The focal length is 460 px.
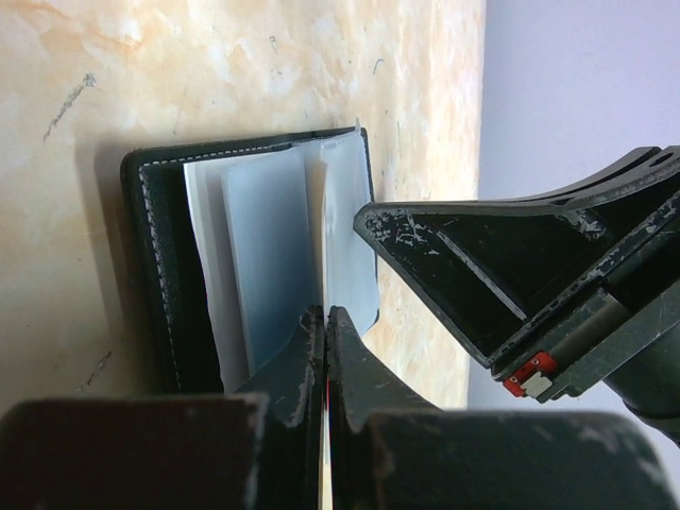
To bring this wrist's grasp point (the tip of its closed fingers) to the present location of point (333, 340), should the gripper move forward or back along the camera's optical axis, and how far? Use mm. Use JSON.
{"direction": "back", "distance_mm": 40}

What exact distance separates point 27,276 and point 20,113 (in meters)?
0.030

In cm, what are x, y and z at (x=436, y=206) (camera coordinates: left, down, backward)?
(-3.8, -1.9, -18.3)

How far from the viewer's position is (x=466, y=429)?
32mm

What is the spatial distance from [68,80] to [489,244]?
14.7 cm

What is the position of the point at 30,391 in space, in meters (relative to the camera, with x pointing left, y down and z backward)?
(0.060, 0.026, -0.086)

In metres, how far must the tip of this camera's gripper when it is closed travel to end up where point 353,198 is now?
0.074

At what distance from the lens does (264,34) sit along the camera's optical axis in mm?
152

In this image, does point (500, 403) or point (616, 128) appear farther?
point (500, 403)

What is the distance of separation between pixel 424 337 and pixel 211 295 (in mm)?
290

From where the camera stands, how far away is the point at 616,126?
61.7cm

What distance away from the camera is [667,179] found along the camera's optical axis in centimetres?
15.1

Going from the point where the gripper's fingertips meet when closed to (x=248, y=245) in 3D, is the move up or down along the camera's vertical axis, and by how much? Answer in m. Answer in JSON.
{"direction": "up", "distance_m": 0.022}

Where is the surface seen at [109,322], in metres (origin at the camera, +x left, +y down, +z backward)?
(0.052, 0.015, -0.102)

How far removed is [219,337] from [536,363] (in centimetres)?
11.0

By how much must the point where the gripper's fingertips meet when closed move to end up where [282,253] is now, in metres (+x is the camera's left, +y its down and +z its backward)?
(0.015, -0.020, -0.001)

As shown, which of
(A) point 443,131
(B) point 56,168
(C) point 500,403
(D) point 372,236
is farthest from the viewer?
(C) point 500,403

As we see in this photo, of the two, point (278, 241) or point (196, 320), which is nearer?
point (196, 320)

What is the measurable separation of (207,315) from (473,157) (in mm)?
527

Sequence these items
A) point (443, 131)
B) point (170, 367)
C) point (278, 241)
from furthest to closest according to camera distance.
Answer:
point (443, 131), point (278, 241), point (170, 367)

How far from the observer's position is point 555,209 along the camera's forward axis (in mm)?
163

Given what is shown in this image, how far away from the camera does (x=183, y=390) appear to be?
0.369 feet

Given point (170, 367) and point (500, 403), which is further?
point (500, 403)

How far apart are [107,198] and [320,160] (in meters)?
0.089

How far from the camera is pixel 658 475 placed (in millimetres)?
30

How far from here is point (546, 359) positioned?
0.528ft

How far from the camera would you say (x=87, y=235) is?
9.6 cm
